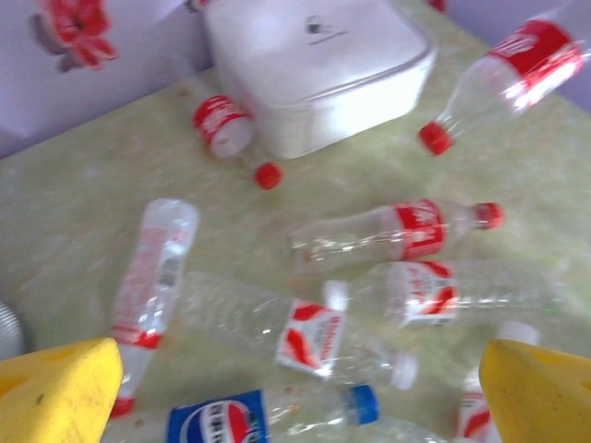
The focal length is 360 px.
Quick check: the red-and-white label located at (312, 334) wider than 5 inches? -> no
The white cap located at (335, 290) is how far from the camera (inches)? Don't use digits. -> fourteen inches
